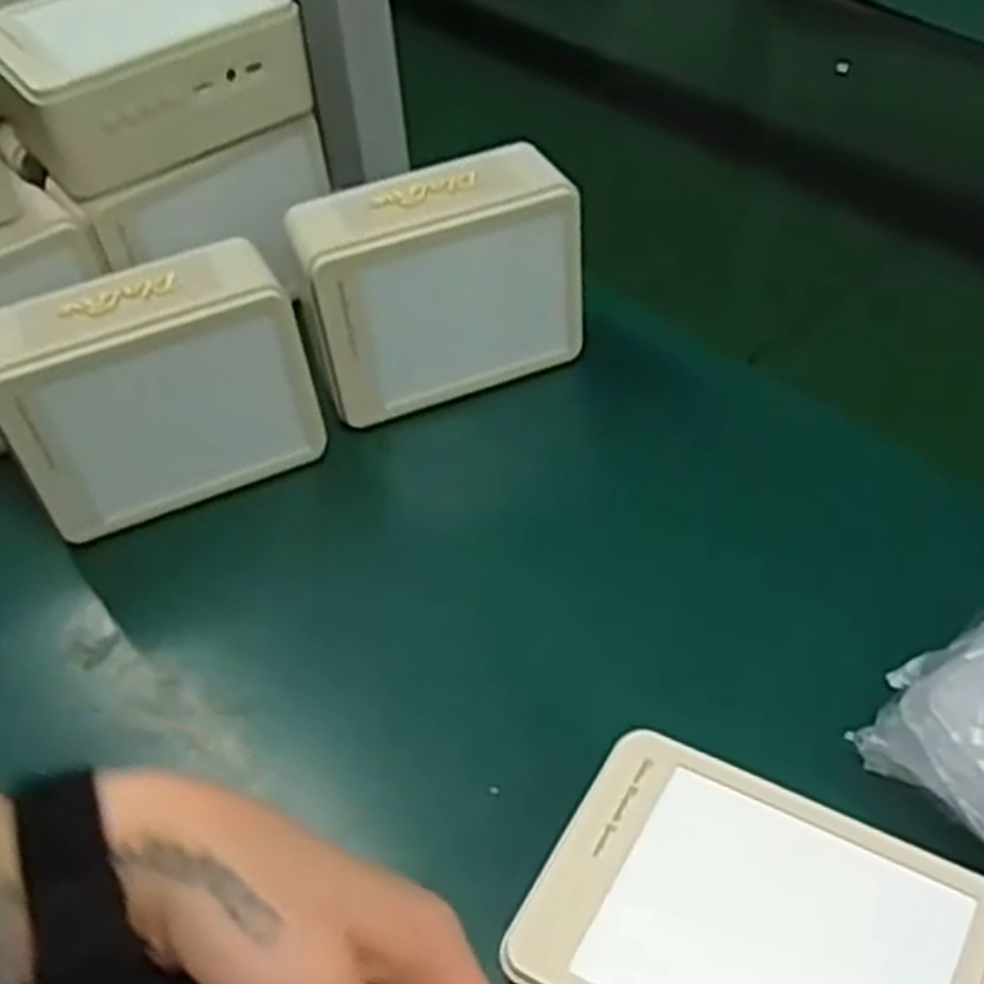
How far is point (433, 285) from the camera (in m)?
0.519
